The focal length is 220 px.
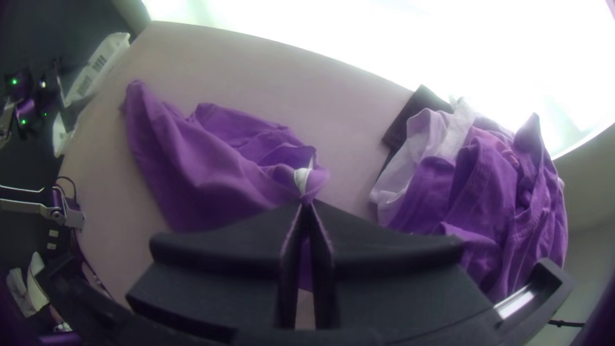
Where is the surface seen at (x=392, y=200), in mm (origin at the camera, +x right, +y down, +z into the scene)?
(113, 73, 275)

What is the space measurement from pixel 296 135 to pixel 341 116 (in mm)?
91

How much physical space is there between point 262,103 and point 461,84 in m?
0.471

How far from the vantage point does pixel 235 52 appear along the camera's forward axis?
47.3 cm

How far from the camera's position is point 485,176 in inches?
5.89

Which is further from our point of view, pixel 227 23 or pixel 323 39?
pixel 227 23

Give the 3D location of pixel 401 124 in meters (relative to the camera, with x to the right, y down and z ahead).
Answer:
(0.174, -0.041, 0.382)

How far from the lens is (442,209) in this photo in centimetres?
19.2

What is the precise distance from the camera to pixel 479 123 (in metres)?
0.231

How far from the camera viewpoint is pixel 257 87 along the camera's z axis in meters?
0.432

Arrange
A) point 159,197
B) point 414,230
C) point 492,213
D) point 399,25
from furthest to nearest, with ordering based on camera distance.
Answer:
point 399,25
point 159,197
point 414,230
point 492,213

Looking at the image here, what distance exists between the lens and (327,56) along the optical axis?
0.455 metres

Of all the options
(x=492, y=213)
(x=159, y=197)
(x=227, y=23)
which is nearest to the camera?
(x=492, y=213)

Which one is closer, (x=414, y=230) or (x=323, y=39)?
(x=414, y=230)

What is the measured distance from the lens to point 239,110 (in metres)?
0.414

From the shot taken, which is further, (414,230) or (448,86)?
(448,86)

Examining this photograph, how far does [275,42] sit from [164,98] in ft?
0.984

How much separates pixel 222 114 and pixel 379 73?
1.078ft

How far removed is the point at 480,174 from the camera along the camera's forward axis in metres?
0.151

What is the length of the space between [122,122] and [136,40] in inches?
14.96

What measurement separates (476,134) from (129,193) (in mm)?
634

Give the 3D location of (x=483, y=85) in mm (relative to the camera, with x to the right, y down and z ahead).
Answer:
(433, -152, 401)

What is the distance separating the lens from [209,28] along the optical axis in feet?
1.703
